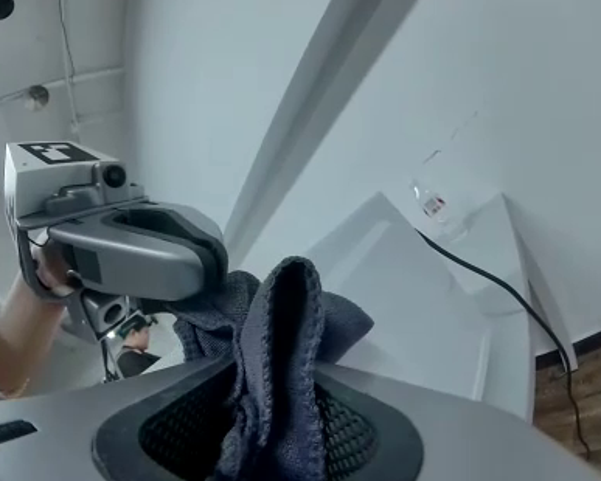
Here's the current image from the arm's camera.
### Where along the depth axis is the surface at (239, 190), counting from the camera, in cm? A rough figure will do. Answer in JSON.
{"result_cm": 113}

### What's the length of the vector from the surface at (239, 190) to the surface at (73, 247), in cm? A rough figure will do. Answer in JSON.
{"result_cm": 109}

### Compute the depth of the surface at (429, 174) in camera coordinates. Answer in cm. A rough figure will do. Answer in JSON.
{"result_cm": 75}

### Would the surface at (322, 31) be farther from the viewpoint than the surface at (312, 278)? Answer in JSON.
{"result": true}

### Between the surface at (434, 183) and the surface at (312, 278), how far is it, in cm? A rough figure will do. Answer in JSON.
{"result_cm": 83}

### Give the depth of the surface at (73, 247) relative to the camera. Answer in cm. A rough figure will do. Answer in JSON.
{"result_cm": 9}

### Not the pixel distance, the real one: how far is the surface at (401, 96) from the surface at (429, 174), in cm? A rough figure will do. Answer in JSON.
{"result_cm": 27}

